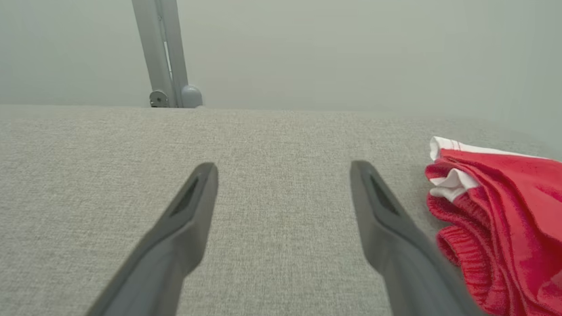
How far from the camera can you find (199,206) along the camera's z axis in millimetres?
90

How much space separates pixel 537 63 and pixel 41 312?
77.2cm

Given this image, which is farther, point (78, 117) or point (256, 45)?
point (256, 45)

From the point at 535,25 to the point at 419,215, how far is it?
1.739 ft

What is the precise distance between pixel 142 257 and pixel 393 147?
0.869 ft

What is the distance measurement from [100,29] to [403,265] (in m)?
0.63

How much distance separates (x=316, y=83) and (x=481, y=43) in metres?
0.29

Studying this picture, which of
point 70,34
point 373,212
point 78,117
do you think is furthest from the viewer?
point 70,34

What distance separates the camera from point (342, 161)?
28.0 cm

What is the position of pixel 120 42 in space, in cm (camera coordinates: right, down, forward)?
(-28.2, -20.3, 56.4)

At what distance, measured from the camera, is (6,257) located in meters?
0.19

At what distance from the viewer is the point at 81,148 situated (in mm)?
270

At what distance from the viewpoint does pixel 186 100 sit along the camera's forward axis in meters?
0.64

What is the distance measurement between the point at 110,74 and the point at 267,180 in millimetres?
498

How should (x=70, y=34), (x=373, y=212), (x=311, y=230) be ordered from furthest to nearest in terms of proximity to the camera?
(x=70, y=34) > (x=311, y=230) > (x=373, y=212)

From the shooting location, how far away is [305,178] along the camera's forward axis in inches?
10.15

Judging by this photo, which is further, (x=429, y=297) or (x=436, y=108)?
(x=436, y=108)

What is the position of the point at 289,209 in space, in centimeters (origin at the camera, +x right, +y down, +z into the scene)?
(0.6, 3.6, 23.1)

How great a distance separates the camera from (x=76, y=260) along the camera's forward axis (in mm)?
190

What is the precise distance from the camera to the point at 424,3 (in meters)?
0.53

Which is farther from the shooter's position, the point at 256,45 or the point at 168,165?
the point at 256,45

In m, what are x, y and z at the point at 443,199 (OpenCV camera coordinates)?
(0.108, 0.028, 0.225)

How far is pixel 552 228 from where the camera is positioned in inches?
6.11
